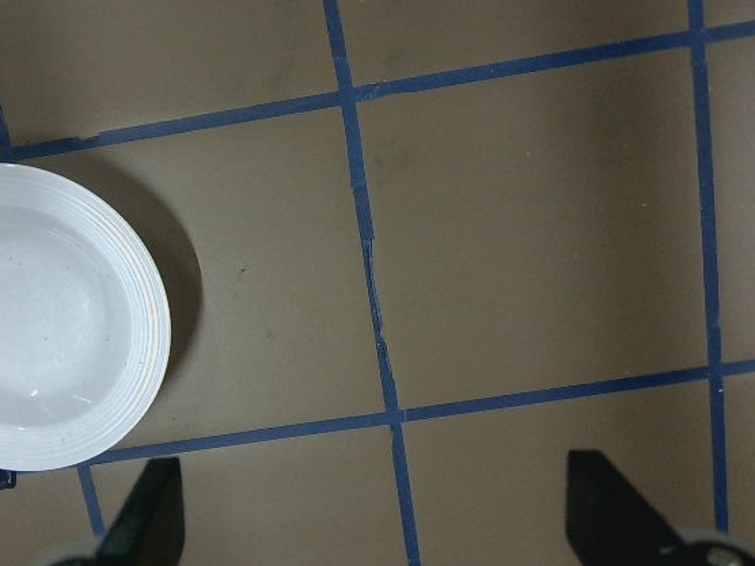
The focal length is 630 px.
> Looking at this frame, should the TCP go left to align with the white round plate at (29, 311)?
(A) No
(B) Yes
(B)
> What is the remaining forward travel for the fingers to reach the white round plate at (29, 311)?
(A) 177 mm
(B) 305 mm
(B)
